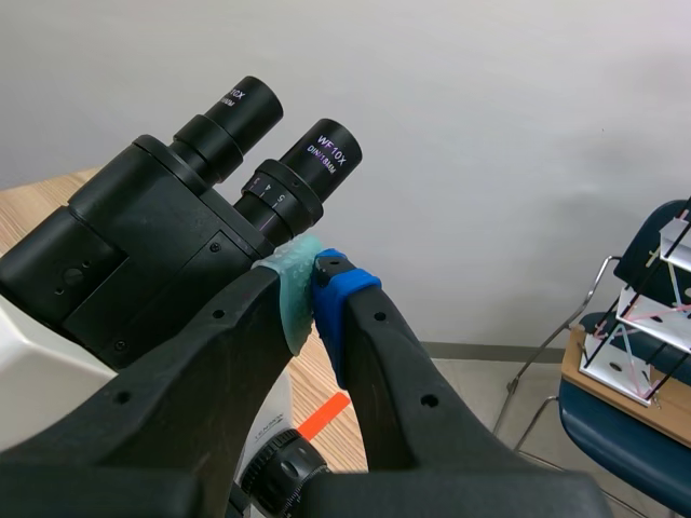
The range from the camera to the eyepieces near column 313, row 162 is 185 millimetres.
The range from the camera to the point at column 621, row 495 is 1264 millimetres.
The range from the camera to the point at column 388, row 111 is 1013 millimetres.
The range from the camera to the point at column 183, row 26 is 882 millimetres.
